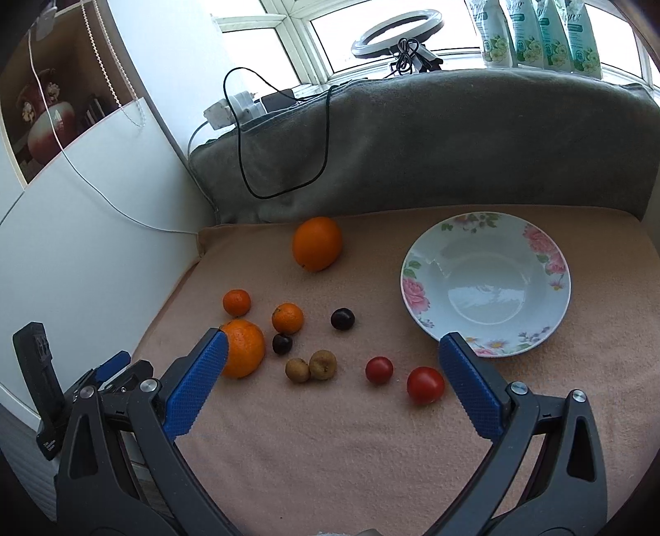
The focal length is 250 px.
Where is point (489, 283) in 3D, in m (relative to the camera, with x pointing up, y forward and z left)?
(-0.024, 0.227, -0.165)

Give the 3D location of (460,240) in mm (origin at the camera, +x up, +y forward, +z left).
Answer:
(23, 267, -148)

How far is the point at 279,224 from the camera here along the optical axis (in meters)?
0.45

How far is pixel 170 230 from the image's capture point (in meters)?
0.44

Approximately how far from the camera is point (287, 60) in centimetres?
79.6

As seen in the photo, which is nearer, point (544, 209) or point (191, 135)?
point (544, 209)

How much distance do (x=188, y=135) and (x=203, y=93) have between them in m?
0.13

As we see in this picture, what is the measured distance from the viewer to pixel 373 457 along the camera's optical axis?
0.16 meters

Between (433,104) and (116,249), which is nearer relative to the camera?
(433,104)

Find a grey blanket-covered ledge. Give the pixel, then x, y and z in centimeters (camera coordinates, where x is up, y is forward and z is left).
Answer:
[412,139], at (13.8, 25.7, -9.3)

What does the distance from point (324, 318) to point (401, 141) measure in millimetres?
224

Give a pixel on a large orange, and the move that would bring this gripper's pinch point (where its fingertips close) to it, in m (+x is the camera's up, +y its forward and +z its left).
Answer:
(243, 349), offset (-0.057, 0.115, 0.093)

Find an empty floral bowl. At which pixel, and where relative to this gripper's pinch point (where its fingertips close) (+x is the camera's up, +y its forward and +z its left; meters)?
[487, 284], offset (0.012, 0.099, -0.161)

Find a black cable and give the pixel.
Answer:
[239, 140]

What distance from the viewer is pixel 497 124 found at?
0.20m

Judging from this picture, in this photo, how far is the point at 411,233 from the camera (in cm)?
32.4

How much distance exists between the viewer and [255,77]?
0.68 metres

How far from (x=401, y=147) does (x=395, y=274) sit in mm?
151

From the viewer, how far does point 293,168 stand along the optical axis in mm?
355

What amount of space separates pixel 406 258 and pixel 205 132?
19.22 inches

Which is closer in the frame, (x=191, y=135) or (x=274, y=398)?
(x=274, y=398)
